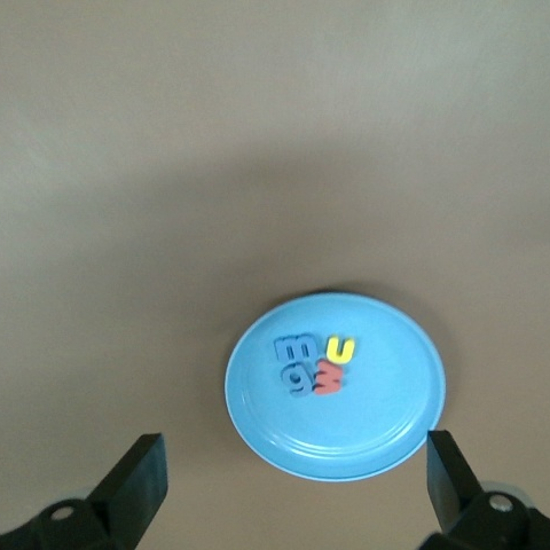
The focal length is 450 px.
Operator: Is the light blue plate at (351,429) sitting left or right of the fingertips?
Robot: Right.
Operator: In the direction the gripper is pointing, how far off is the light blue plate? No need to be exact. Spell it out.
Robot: Twenty-five centimetres.
